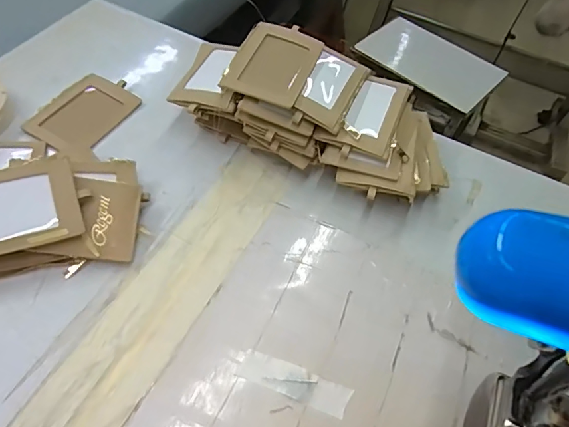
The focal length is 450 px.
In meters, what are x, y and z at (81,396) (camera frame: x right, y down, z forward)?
(-0.148, 0.133, 0.316)

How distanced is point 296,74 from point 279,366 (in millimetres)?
275

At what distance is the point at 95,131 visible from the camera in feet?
1.526

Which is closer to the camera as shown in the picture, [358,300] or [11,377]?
[11,377]

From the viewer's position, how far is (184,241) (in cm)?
40.9

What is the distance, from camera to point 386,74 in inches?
43.65

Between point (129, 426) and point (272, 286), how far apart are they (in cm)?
15.5

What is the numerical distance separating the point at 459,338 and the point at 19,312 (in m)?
0.361

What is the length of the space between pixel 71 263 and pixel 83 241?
2.5 centimetres

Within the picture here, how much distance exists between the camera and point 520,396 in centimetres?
21.2

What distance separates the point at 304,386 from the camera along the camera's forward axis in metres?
0.347

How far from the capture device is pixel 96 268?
1.235 feet

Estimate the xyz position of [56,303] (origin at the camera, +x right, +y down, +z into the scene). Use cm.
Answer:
(-18.6, 7.4, 35.3)

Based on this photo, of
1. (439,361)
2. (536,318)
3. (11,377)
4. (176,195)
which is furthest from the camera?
(176,195)

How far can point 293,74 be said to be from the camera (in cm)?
44.9

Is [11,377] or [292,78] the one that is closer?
[11,377]

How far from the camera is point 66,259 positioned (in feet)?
1.214

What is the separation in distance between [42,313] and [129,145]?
0.646 feet

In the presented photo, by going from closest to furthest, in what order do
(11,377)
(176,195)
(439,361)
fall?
(11,377) → (439,361) → (176,195)

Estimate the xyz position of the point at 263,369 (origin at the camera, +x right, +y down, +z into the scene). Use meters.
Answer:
(-0.017, 0.121, 0.350)

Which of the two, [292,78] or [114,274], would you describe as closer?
[114,274]

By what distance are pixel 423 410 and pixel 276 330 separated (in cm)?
12.6

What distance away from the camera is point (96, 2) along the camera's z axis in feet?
2.044
